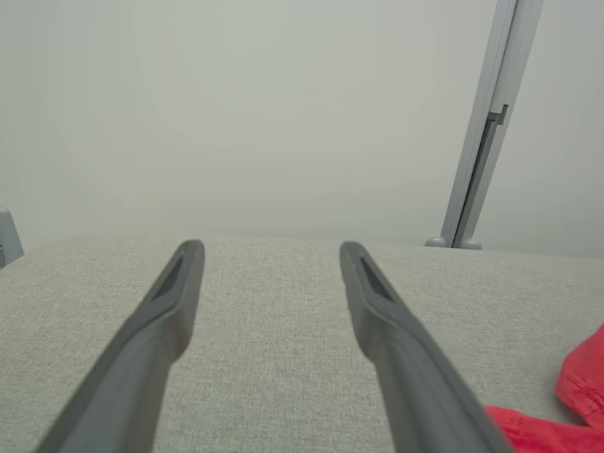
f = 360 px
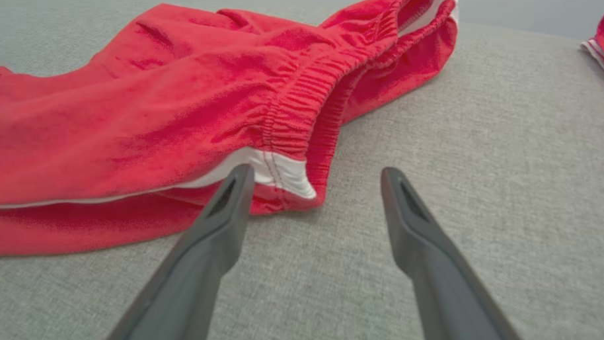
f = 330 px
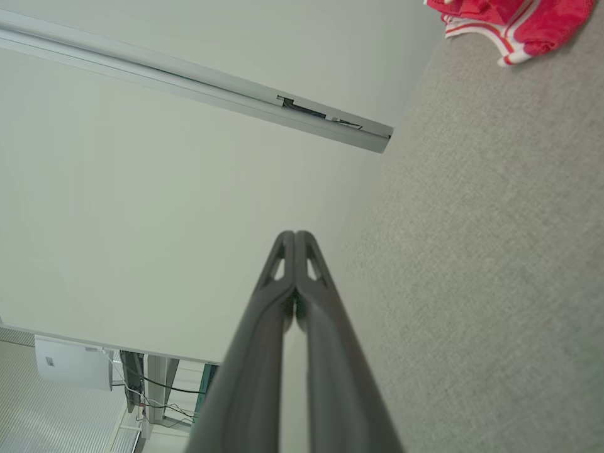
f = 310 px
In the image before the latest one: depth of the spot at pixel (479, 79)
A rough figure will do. around 22 cm
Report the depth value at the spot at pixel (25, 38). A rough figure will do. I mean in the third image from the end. around 62 cm
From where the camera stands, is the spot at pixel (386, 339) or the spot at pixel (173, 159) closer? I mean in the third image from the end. the spot at pixel (386, 339)
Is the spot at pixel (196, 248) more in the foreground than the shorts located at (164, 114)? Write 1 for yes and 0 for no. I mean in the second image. 1
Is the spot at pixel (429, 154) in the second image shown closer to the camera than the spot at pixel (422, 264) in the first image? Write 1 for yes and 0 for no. 1
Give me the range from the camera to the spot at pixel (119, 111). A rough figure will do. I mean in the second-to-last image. around 14 cm
